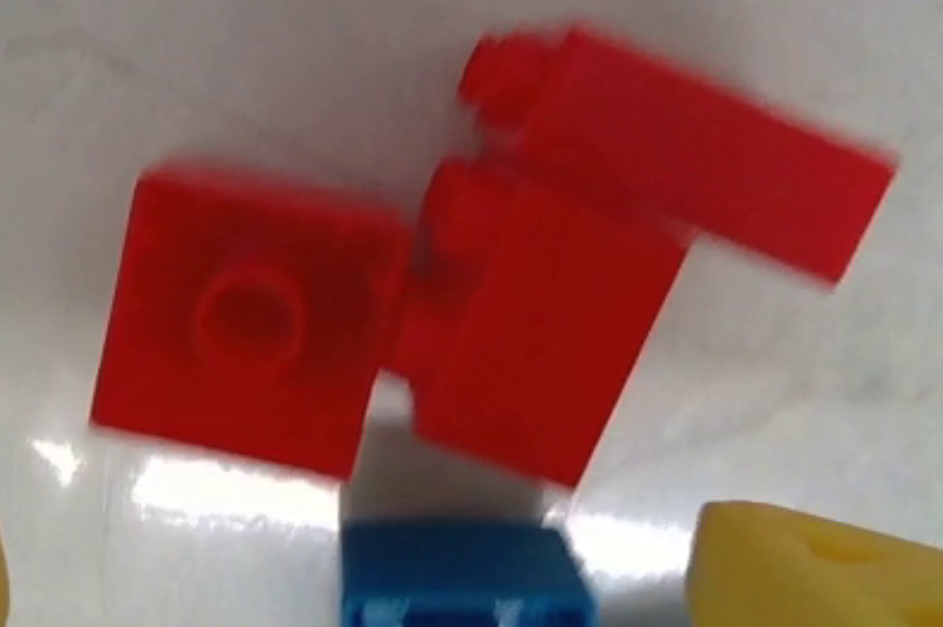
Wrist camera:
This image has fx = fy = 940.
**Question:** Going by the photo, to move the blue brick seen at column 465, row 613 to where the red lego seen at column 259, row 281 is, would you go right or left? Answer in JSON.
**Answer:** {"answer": "left"}

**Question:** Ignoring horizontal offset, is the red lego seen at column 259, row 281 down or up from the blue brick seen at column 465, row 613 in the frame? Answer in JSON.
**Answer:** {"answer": "up"}

